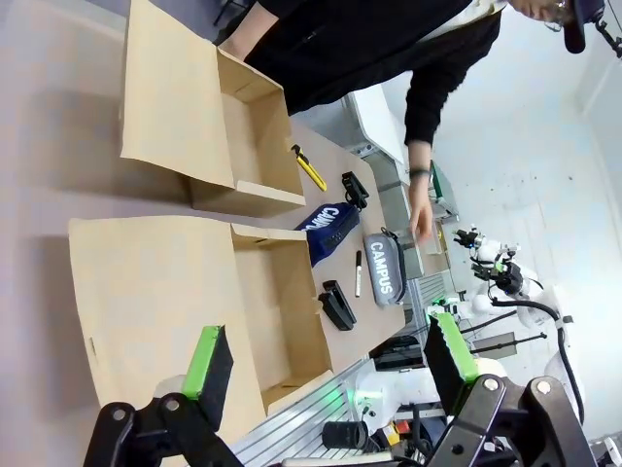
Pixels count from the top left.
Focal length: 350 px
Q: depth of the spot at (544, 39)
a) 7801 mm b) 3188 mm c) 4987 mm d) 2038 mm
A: d
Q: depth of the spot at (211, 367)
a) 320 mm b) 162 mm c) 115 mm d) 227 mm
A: c
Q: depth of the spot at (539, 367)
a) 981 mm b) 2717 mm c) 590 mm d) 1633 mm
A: b
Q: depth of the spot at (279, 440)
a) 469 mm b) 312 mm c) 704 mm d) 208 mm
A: c
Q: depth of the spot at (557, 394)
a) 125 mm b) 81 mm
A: b
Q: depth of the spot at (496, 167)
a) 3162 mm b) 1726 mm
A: a
